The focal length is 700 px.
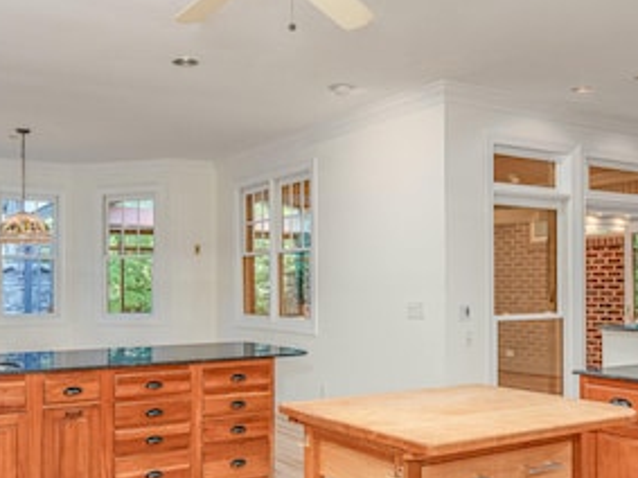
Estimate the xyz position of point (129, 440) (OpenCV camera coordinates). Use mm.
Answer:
(-1042, 1107, 3712)

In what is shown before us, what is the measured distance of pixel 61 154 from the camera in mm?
7014

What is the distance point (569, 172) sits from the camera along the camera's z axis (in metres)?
5.73

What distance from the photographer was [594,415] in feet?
7.71

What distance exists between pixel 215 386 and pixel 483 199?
2.35m

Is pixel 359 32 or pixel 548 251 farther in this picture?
pixel 548 251

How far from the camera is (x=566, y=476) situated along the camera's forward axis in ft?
7.99

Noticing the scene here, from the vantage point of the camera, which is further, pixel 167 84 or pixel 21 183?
pixel 21 183

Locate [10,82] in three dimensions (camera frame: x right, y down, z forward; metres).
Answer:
(-2.06, -1.04, 4.54)

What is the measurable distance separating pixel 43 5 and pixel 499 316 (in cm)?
369

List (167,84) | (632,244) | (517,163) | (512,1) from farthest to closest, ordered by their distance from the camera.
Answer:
(632,244)
(517,163)
(167,84)
(512,1)

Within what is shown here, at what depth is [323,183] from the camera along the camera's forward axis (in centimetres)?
605

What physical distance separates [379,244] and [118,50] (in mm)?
2454

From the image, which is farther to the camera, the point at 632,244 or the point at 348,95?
the point at 632,244

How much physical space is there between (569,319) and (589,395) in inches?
84.4

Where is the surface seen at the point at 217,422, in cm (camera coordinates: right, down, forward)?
(-60, 108, 403)

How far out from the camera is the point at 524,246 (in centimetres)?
557

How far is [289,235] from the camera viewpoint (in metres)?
6.58

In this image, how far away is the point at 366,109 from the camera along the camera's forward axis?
5.48 metres

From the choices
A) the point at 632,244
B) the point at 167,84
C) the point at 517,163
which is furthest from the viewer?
the point at 632,244

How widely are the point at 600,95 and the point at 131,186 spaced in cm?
467

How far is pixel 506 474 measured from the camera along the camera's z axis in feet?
7.49

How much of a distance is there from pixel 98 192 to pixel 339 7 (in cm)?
575
